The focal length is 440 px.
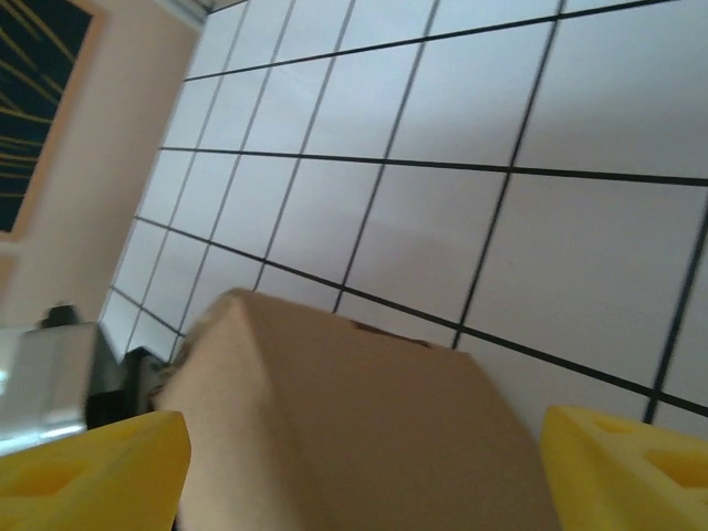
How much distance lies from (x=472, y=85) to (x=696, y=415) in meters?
0.227

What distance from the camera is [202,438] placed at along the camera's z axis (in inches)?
4.60

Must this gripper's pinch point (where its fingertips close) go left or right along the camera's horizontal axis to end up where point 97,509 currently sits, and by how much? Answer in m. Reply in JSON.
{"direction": "left", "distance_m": 0.040}

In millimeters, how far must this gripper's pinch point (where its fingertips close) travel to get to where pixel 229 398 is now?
41

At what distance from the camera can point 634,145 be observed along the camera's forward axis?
22.3 centimetres

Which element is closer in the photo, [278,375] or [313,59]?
[278,375]

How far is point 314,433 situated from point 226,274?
1.117 ft

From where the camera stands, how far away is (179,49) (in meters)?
0.650

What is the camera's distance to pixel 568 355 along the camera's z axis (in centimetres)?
21.9

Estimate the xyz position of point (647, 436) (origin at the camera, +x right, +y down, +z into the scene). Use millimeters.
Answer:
(50, 28, 74)

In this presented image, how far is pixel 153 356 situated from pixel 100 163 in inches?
19.61

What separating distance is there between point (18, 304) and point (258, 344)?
24.56 inches

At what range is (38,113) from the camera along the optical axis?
55.3cm

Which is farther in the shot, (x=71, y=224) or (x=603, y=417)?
(x=71, y=224)

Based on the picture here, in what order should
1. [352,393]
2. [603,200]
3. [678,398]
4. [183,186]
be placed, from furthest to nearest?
1. [183,186]
2. [603,200]
3. [678,398]
4. [352,393]

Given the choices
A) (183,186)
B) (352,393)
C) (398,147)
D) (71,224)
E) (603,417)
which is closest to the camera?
(603,417)

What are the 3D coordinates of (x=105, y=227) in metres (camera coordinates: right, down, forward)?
(-0.358, -0.062, 0.626)

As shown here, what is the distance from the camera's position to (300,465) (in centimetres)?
9.7

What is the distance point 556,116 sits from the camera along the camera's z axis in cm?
25.2

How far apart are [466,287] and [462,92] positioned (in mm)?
137

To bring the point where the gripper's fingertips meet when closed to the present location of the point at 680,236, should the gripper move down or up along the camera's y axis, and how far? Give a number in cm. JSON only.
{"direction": "up", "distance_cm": 5.0}

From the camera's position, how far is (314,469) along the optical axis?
97 mm

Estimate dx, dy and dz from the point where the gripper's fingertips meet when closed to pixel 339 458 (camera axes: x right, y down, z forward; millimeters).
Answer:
(-6, 11, 12)

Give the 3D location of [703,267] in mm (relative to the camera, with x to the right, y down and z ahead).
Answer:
(156, -1, 193)

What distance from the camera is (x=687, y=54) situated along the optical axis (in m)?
0.217

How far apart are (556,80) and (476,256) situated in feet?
0.376

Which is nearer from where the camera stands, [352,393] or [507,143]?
[352,393]
